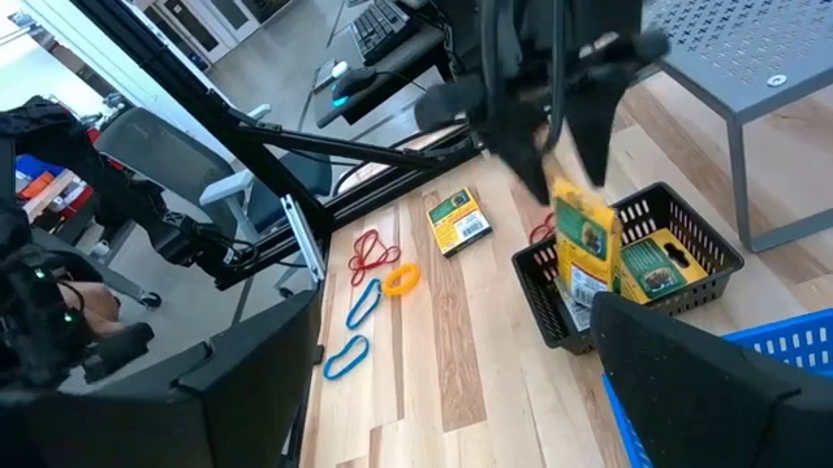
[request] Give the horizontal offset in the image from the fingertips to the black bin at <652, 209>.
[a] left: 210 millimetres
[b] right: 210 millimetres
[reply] b
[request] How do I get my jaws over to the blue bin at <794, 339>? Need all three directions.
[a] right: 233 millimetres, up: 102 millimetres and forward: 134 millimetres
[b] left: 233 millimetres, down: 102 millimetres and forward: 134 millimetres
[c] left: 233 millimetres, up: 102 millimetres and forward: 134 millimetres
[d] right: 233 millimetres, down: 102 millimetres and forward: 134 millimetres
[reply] d
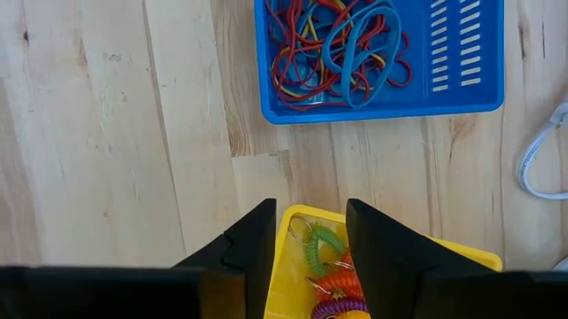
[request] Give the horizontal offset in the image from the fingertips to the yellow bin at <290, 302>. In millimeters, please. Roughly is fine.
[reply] left: 6 millimetres
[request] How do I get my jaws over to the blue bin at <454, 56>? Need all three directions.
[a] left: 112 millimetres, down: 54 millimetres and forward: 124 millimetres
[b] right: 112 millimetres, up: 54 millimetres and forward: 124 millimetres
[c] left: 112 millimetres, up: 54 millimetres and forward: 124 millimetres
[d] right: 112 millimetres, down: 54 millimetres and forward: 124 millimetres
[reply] b
